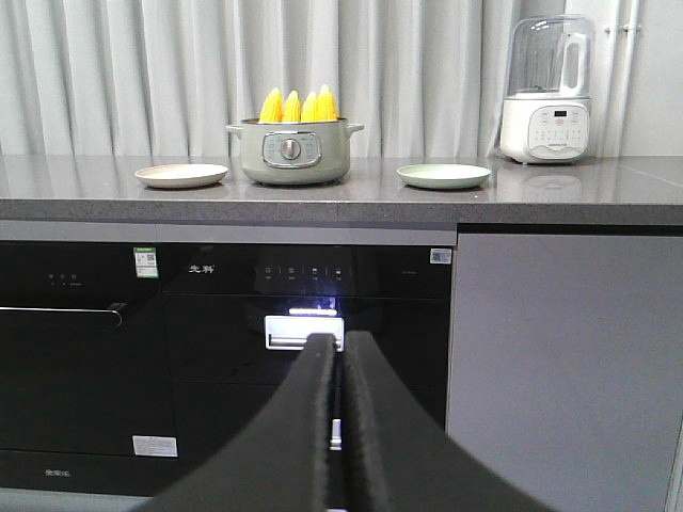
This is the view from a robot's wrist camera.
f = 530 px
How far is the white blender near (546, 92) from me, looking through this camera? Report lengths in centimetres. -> 138.4 centimeters
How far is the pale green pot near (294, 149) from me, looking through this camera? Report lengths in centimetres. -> 107.3 centimeters
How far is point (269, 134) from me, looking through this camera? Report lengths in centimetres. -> 108.5 centimeters
